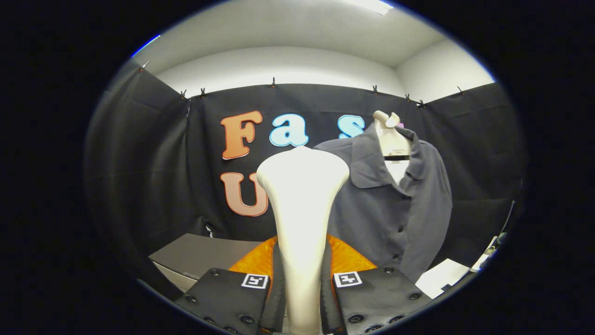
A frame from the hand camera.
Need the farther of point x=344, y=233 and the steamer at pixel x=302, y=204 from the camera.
point x=344, y=233
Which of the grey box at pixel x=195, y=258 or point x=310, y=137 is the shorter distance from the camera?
the grey box at pixel x=195, y=258
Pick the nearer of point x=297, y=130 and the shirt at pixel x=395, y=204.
the shirt at pixel x=395, y=204
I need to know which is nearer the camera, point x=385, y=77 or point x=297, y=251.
point x=297, y=251
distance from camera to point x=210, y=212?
approximately 98.2 centimeters
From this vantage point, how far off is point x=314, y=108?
approximately 99.2 centimeters
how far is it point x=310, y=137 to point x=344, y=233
approximately 80.0 centimeters
